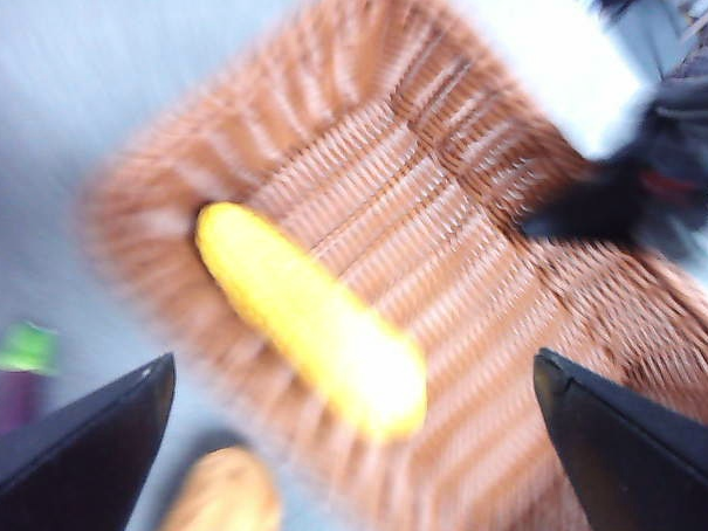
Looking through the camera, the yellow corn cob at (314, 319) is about 28.2 cm away.
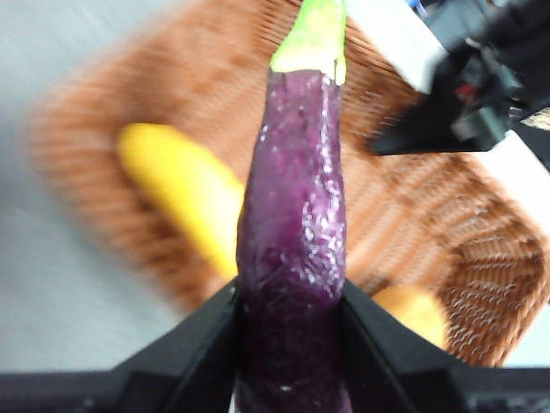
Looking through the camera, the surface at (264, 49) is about 36.4 cm away.
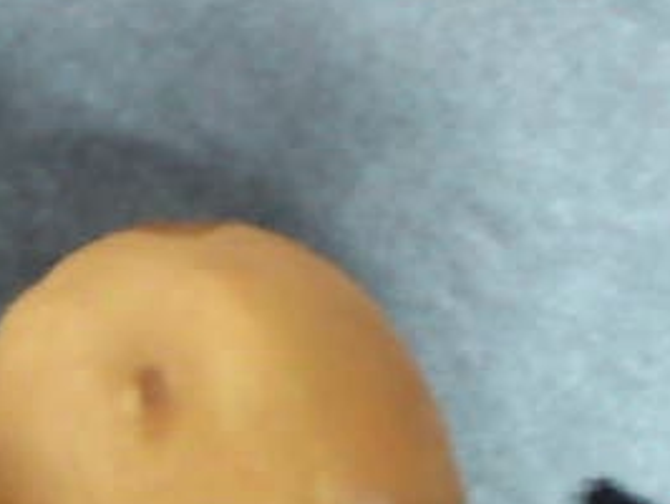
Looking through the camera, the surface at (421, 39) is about 15.8 cm away.
